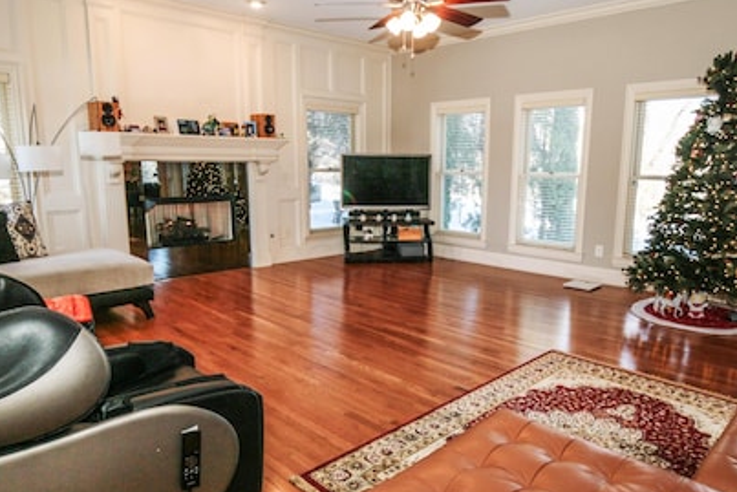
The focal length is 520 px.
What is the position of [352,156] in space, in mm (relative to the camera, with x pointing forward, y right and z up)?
(6852, -199, 1159)

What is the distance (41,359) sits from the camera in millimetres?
1301

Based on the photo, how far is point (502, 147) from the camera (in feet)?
21.3

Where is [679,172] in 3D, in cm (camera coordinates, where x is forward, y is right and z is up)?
(437, 265, 62)

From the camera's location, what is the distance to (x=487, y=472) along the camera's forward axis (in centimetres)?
147

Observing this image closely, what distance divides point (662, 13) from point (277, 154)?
14.4 ft

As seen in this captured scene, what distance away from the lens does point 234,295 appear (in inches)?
203

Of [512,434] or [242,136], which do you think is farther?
[242,136]

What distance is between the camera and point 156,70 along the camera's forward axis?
18.3 feet

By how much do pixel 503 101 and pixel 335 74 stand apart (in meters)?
2.23

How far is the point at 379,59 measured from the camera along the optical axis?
24.5ft

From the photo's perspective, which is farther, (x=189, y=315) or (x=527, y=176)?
(x=527, y=176)

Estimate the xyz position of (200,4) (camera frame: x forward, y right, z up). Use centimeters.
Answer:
(567, -176, 254)

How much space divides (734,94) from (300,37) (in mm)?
4716

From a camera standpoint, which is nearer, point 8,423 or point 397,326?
point 8,423

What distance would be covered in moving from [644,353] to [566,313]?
100 cm

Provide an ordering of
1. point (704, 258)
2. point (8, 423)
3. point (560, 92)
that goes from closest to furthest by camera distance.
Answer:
point (8, 423) < point (704, 258) < point (560, 92)

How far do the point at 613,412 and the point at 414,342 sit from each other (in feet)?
4.90

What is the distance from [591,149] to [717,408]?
11.8ft

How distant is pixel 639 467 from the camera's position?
4.92 ft

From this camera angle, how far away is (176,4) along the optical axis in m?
5.56

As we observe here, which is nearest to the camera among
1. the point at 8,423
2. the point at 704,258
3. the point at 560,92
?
the point at 8,423

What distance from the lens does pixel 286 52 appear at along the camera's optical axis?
6.55m
